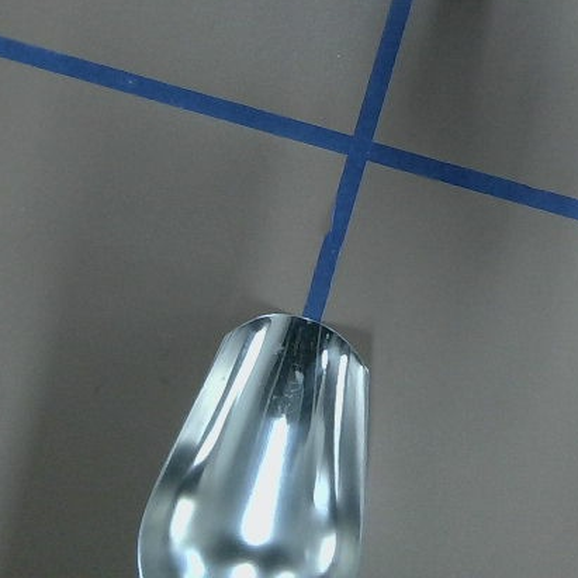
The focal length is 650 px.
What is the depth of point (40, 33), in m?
0.319
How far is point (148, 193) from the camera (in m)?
0.321
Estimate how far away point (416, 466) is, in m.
0.324
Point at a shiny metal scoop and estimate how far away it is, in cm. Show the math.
Pixel: (259, 490)
Edges: (174, 444), (365, 449)
Apparent span = √((365 − 174)² + (449 − 444)²) = 191 px
Real span ≈ 8.9 cm
Distance = focal length × real span ÷ apparent span = 650 × 8.9 ÷ 191 = 30.3 cm
